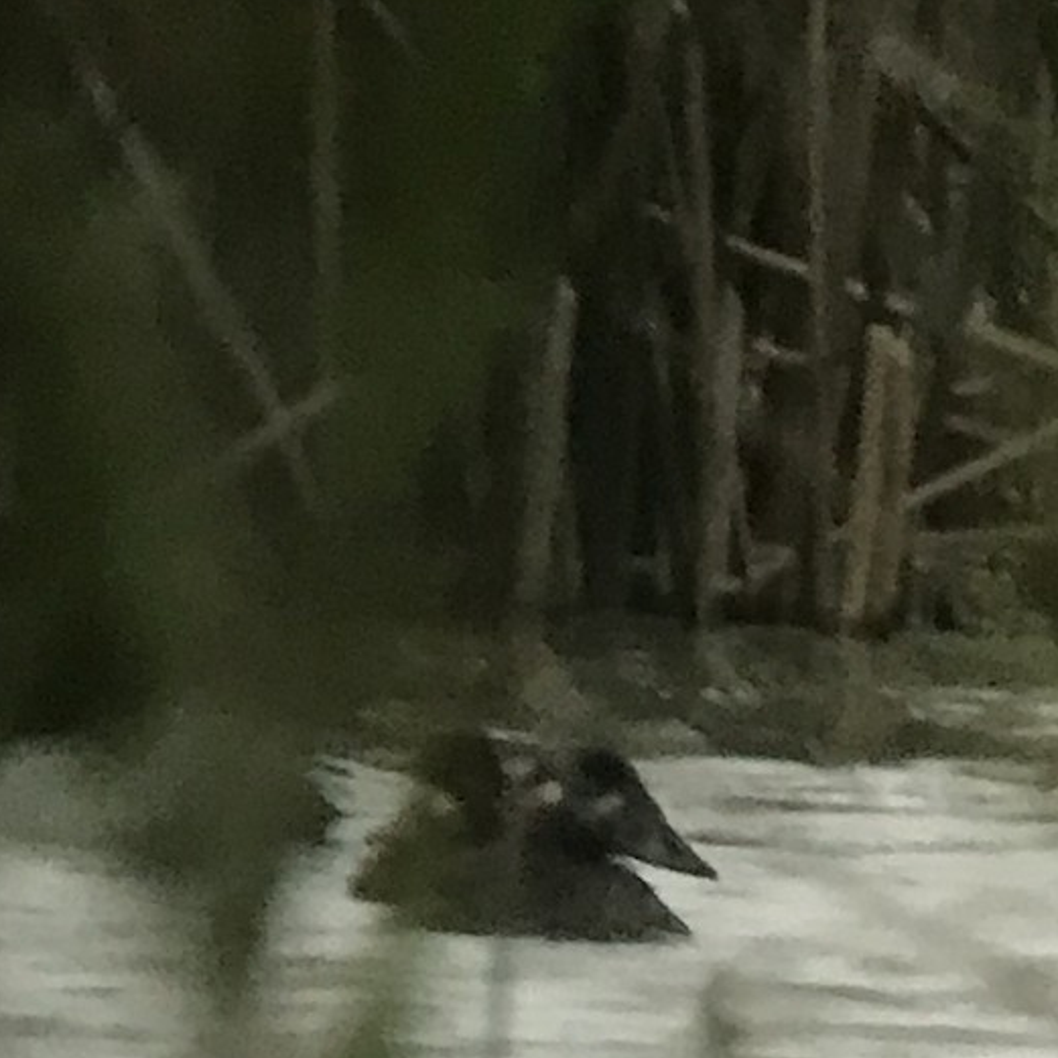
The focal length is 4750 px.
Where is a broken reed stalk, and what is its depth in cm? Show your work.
Location: (545, 453)
Endpoints: (529, 618), (561, 281)
Apparent size = √((561 - 529)² + (618 - 281)²) = 339 px
True size ≈ 35.0 cm
Depth = focal length · true size / apparent size = 4750 · 35.0 / 339 = 490.4 cm
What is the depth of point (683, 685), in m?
5.231
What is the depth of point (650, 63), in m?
4.953
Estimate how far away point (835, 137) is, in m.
5.192
